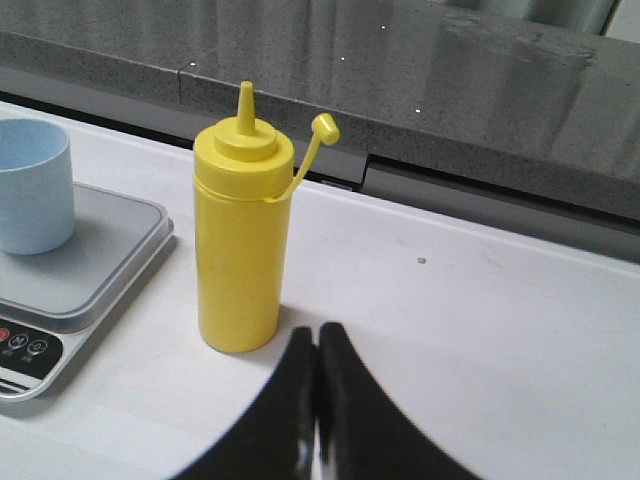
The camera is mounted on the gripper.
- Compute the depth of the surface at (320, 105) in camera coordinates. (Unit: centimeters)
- About 52.8 centimeters
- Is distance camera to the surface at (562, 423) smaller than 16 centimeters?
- No
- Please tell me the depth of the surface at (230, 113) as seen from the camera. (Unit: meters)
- About 0.563 meters
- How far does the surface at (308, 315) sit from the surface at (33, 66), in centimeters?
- About 46.8 centimeters
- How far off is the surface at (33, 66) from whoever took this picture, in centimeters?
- About 60.0 centimeters
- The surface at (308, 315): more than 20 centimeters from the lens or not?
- Yes
